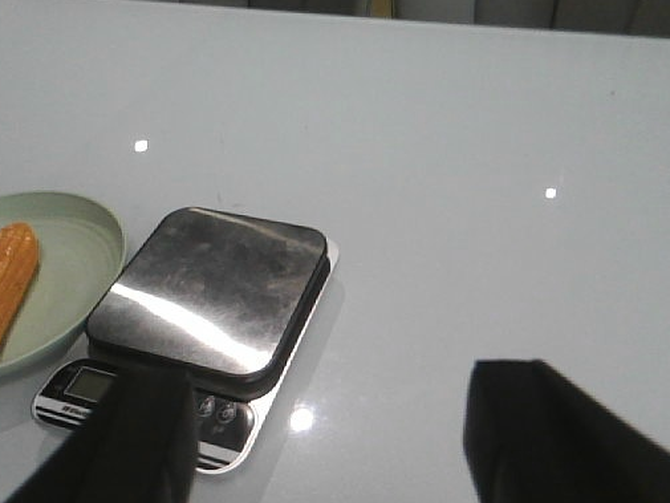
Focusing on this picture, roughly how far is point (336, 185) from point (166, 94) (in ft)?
0.88

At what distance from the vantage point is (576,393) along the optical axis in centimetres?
10.0

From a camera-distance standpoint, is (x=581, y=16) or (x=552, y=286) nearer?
(x=552, y=286)

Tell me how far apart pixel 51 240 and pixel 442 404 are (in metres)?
0.35

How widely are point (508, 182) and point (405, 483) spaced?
0.30m

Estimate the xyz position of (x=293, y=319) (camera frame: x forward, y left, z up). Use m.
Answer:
(0.432, 0.027, -0.045)

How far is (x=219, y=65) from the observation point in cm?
77.7

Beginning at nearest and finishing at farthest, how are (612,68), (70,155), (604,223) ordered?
1. (604,223)
2. (70,155)
3. (612,68)

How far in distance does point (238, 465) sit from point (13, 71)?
0.65m

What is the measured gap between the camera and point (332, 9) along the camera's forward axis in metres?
1.05

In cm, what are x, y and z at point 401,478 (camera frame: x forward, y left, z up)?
(38.3, -3.8, -13.0)

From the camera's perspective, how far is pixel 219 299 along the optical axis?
442mm

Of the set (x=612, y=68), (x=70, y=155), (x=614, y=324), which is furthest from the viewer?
(x=612, y=68)

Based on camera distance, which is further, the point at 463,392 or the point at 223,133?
the point at 223,133

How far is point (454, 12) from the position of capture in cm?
102.8

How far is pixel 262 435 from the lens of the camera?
405 mm

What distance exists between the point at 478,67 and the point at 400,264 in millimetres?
331

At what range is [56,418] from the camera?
15.69 inches

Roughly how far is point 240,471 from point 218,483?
14 mm

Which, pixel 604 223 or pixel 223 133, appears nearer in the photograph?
pixel 604 223

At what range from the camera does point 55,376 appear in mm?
421

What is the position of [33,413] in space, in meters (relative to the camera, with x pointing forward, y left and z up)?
(0.402, 0.185, -0.099)

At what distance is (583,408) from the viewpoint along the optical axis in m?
0.10
